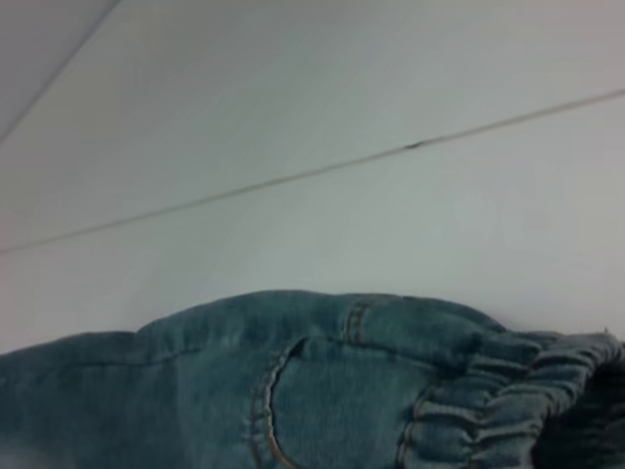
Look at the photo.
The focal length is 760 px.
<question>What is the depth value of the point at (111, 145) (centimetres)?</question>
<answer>76.5 centimetres.</answer>
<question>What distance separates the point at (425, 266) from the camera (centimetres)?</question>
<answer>Depth: 37.8 centimetres.</answer>
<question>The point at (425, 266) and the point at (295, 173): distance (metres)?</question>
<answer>~0.162 metres</answer>
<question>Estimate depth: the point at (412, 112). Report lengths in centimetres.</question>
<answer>Its depth is about 48.5 centimetres.</answer>
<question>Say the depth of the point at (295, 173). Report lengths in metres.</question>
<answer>0.514 metres.</answer>
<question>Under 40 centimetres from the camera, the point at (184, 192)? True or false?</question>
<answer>false</answer>
